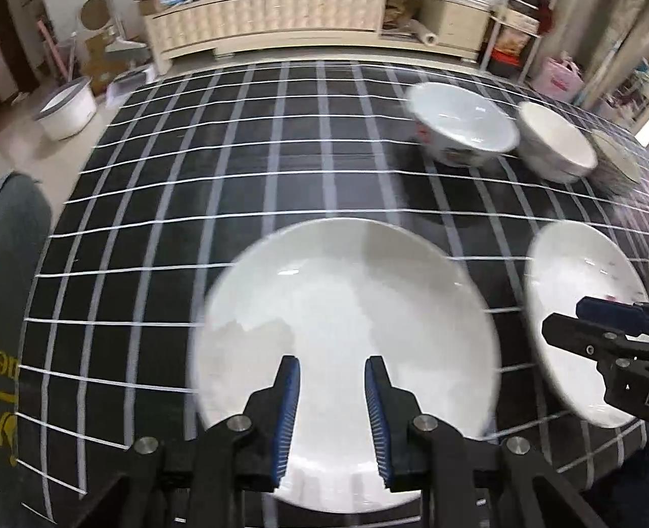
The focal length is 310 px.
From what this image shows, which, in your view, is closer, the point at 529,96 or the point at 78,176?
the point at 78,176

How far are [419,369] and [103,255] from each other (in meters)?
0.279

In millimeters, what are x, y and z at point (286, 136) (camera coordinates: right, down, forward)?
(-39, -134, 303)

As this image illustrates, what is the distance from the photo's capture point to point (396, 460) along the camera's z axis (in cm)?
6.2

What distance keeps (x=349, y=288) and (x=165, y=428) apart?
162 mm

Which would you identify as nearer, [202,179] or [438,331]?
[438,331]

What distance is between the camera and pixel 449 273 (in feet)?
0.642

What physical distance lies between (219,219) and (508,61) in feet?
6.190

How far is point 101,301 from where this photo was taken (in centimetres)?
21.0

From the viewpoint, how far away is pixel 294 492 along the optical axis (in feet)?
0.433

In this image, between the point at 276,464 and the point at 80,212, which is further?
the point at 80,212

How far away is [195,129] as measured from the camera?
1.023ft

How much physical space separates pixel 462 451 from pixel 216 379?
140 millimetres

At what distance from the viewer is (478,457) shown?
6.0cm

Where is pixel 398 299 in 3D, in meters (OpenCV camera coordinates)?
(0.050, 0.024, 0.205)

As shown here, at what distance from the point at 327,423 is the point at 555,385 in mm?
155

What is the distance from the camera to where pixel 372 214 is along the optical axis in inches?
10.05

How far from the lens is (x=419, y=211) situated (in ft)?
0.848

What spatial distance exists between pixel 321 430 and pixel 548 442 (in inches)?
7.01

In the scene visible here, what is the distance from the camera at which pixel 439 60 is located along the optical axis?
4.440ft

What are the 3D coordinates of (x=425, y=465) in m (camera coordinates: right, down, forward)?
(0.024, 0.047, 0.059)

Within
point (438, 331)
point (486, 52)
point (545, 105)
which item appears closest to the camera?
point (438, 331)

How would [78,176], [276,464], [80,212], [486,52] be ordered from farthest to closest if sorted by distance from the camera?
[486,52] → [78,176] → [80,212] → [276,464]
